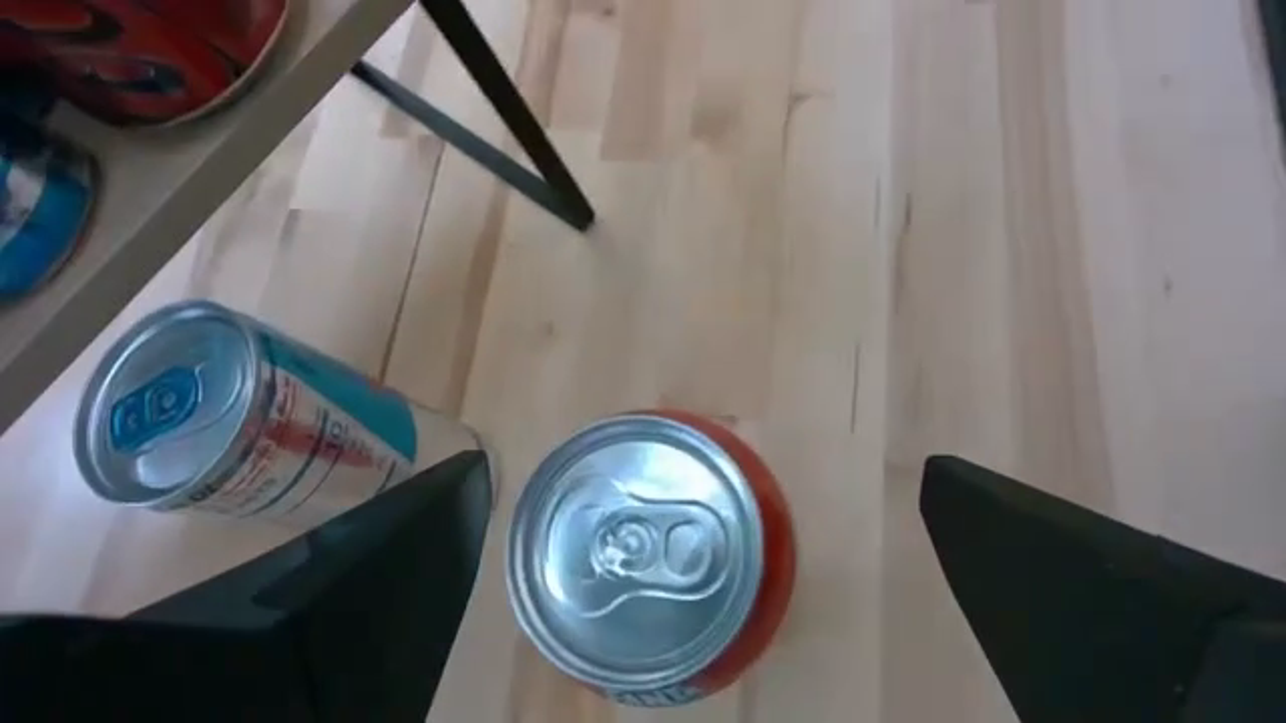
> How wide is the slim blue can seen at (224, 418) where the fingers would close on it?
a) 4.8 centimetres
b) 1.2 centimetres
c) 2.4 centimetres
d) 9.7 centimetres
a
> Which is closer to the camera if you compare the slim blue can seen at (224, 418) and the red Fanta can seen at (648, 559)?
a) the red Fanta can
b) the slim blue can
a
